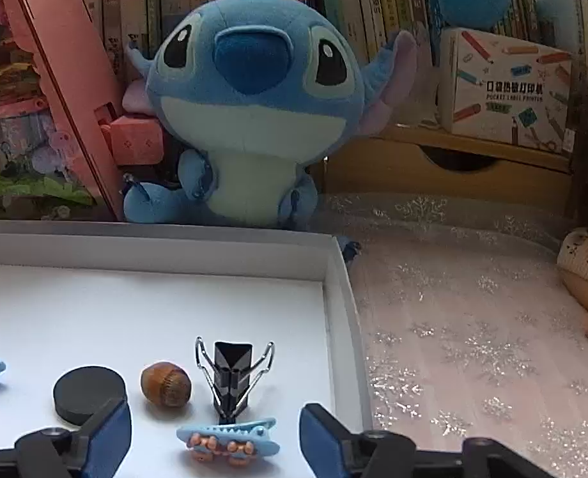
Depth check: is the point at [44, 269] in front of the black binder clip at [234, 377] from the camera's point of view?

no

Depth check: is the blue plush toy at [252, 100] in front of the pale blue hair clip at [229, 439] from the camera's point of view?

no

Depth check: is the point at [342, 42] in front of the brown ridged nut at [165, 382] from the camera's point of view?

no

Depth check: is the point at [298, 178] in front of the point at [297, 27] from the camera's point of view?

no

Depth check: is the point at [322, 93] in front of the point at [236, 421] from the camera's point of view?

no

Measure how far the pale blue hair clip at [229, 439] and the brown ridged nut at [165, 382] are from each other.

roughly 42 millimeters

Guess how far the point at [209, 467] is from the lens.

Maybe 167 millimeters.

